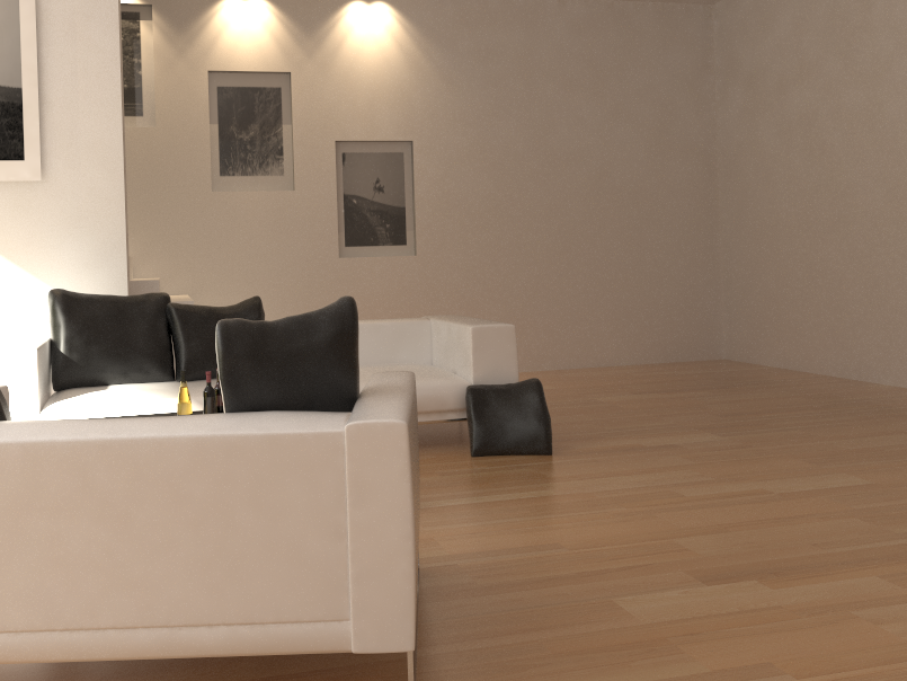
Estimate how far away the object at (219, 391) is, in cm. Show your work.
Endpoints: (218, 373), (223, 412)
Real span ≈ 18.2 cm
Apparent span = √((223 - 218)² + (412 - 373)²) = 39 px
Focal length ≈ 1000 px
Distance = focal length · real span / apparent span = 1000 · 18.2 / 39 = 466.7 cm
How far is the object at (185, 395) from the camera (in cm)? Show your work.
Endpoints: (183, 369), (187, 415)
Real span ≈ 20.8 cm
Apparent span = √((187 - 183)² + (415 - 369)²) = 46 px
Distance = focal length · real span / apparent span = 1000 · 20.8 / 46 = 452.2 cm
